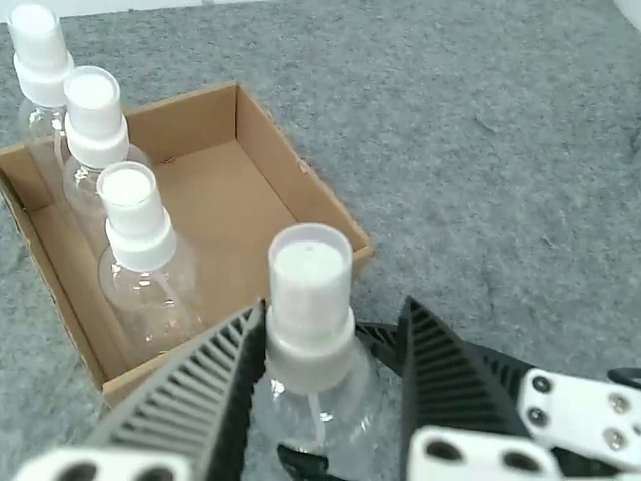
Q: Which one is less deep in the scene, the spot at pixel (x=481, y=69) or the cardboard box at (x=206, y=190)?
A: the cardboard box at (x=206, y=190)
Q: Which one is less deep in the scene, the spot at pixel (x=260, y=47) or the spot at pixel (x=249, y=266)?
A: the spot at pixel (x=249, y=266)
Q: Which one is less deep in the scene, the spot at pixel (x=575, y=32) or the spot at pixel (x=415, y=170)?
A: the spot at pixel (x=415, y=170)
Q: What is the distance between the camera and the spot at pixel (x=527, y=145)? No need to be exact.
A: 46cm
